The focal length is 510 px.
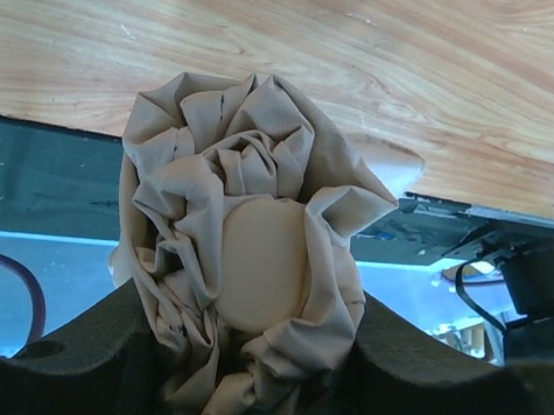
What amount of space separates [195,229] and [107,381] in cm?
3.3

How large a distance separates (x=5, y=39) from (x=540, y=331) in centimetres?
49.6

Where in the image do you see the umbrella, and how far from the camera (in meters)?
(243, 184), 0.093 meters

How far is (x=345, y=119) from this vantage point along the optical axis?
28.2cm

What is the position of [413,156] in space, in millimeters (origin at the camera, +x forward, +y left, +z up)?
(327, -87, 33)

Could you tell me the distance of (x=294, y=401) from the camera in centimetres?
8.8

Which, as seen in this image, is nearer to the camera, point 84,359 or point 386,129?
point 84,359

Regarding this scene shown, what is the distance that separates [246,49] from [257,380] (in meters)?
0.168

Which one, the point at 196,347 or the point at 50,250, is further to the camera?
the point at 50,250

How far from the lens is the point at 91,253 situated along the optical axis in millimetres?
381

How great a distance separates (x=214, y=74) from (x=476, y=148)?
0.639 ft

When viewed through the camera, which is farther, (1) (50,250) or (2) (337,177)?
(1) (50,250)

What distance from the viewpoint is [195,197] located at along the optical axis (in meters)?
0.089

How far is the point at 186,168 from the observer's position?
91 mm

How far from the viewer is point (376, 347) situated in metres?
0.076

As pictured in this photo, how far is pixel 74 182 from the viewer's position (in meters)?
0.289

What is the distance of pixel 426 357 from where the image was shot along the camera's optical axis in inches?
2.80

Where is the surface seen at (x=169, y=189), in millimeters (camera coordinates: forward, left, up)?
(90, 20, 3)
